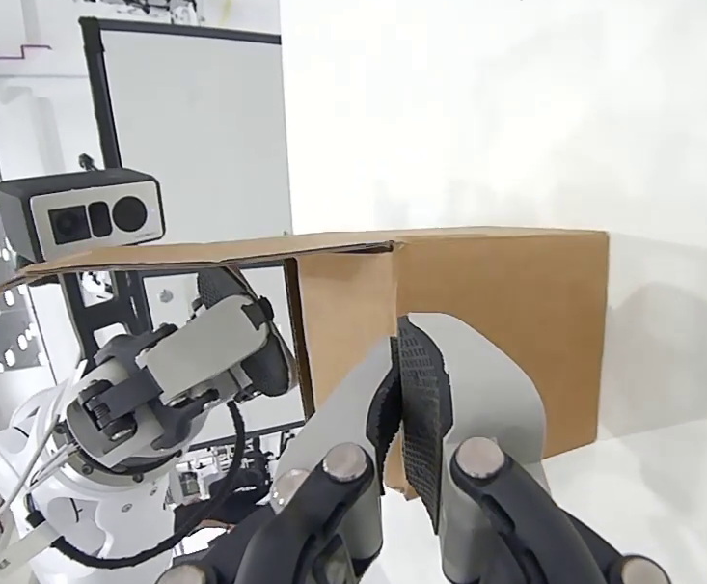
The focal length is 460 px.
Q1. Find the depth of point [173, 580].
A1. 6.9 cm.

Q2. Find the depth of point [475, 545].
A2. 7.4 cm.

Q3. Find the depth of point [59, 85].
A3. 536.4 cm.

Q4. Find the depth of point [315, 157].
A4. 48.3 cm.

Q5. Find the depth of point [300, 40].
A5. 49.0 cm.

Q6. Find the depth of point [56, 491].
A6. 27.8 cm.

